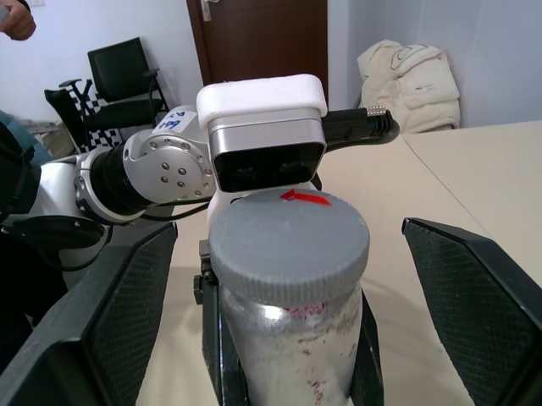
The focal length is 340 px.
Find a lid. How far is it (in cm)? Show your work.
Location: (286, 247)
Opposite edges: (209, 248), (367, 248)
Span in the image = 367 - 209 = 158 px
True span ≈ 3.9 cm
Depth = focal length × true span / span in the image = 340 × 3.9 / 158 = 8.4 cm
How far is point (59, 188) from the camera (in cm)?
27.0
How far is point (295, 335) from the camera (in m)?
0.078
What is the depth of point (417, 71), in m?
1.053
